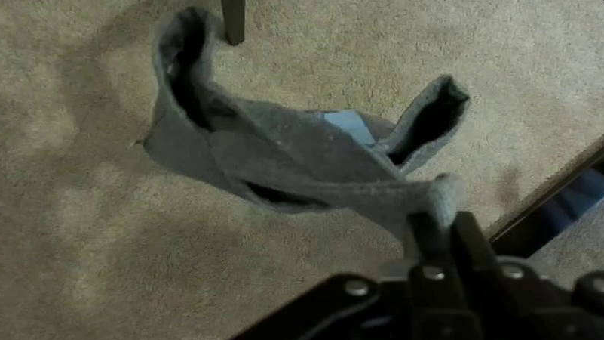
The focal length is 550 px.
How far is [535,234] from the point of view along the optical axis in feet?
3.53

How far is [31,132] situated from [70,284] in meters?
0.28

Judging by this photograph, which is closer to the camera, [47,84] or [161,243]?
[47,84]

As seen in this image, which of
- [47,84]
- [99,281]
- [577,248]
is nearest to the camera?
[47,84]

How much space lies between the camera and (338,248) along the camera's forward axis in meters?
1.09

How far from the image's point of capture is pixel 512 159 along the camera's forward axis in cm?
112.0

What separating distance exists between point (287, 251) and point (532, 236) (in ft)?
1.61

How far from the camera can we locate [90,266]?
3.382ft

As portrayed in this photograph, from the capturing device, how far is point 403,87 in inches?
41.94

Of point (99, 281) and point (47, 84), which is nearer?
point (47, 84)

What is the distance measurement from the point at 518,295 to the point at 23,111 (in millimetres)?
1011

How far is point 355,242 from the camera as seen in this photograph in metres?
1.09

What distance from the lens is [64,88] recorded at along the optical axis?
38.57 inches

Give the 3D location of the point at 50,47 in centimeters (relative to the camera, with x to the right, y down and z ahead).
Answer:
(-41.5, -20.2, 96.8)

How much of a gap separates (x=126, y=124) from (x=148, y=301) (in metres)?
0.33

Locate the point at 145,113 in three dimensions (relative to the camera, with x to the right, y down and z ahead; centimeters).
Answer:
(-27.3, -9.7, 100.4)

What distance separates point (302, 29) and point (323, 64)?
0.236ft

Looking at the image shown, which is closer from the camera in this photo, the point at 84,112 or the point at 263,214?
the point at 84,112

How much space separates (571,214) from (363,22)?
1.846 feet

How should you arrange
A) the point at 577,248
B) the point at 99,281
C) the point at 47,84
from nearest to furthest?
the point at 47,84 < the point at 99,281 < the point at 577,248

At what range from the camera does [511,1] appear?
42.26 inches

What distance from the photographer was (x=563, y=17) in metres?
1.09

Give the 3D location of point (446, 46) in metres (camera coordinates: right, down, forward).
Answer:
(0.280, -0.238, 1.067)
